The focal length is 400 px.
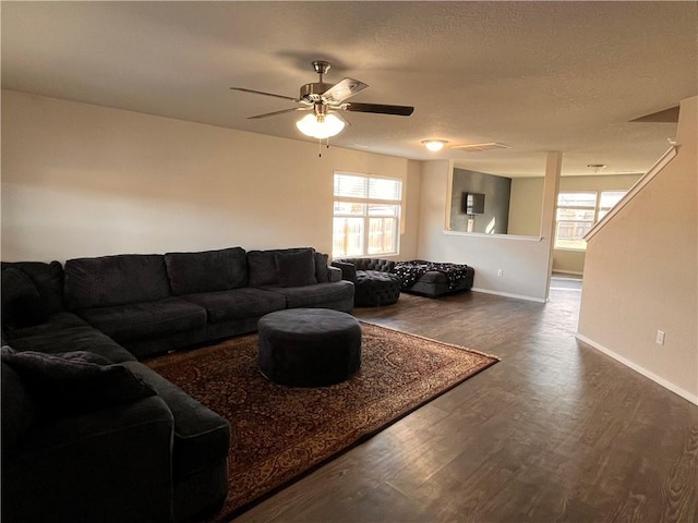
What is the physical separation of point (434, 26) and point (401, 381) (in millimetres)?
2526

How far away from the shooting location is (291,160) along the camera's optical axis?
5809 millimetres

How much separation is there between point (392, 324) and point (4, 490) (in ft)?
13.4

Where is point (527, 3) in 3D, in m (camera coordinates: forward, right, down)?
(1.87, 0.83, -1.21)

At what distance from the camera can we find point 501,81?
2986 millimetres

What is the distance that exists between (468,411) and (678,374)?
73.6 inches

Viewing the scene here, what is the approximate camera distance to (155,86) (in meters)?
3.33

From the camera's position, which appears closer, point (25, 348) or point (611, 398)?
point (25, 348)

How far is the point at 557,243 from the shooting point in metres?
10.1

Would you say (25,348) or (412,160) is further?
(412,160)

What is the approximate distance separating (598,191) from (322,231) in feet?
23.4

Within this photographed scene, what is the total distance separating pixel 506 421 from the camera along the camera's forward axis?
108 inches

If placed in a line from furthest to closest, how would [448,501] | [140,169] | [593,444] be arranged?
[140,169] → [593,444] → [448,501]

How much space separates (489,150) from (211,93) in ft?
14.6

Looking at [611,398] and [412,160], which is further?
[412,160]

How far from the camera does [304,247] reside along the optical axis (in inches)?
234

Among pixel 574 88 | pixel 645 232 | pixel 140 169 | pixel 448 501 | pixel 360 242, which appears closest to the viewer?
pixel 448 501

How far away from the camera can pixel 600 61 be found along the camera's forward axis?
8.36ft

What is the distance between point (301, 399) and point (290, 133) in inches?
142

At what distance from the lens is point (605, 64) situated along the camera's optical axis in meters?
2.60

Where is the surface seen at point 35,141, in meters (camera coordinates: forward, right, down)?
(3.72, -2.92, -1.12)

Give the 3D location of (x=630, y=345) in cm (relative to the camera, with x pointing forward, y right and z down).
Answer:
(380, 268, 80)

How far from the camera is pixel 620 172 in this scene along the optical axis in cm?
872
